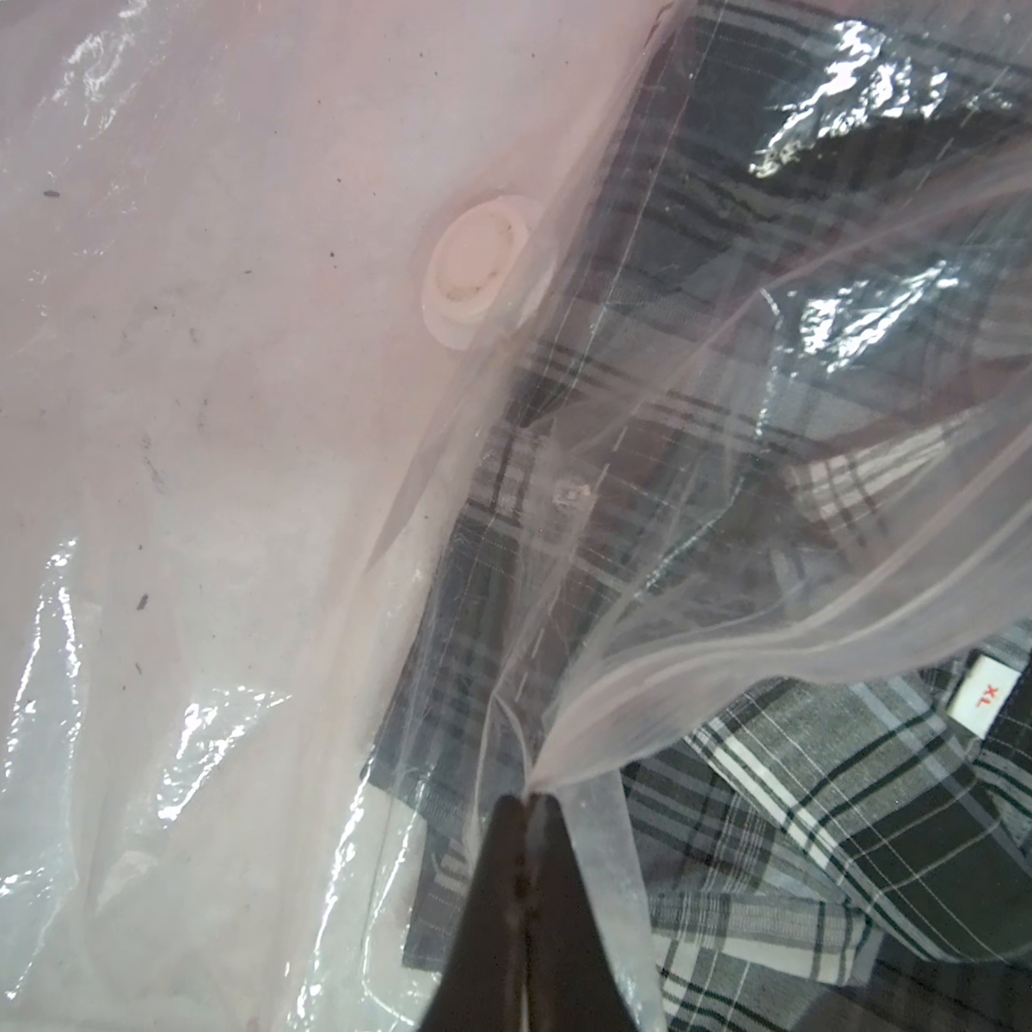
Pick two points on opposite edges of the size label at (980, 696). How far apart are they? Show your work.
True span ≈ 1.9 cm
Edges: (963, 725), (1001, 662)
Apparent span = √((1001 - 963)² + (725 - 662)²) = 74 px
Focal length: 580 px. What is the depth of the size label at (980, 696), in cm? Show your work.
Depth = focal length × true span / apparent span = 580 × 1.9 / 74 = 14.9 cm
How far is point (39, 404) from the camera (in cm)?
23.1
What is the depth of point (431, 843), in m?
0.20
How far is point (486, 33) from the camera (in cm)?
21.5
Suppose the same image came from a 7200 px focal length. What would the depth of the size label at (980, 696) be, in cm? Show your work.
Depth = focal length × true span / apparent span = 7200 × 1.9 / 74 = 184.9 cm
